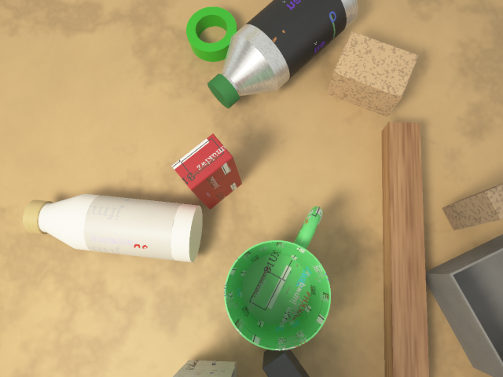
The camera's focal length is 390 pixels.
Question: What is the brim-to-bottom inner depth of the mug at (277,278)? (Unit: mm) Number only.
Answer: 86

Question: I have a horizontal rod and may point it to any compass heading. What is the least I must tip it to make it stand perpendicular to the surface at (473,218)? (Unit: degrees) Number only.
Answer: 0

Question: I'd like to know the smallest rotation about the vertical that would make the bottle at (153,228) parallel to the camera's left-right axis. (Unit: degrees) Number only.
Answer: 6

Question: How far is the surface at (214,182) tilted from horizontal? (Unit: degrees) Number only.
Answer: 90

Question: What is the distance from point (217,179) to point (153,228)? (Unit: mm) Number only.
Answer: 68

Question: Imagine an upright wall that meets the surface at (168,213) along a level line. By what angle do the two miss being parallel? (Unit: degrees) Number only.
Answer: 58

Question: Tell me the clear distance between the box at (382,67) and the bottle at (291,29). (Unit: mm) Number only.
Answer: 12

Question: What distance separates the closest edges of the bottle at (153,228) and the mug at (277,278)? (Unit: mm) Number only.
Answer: 42

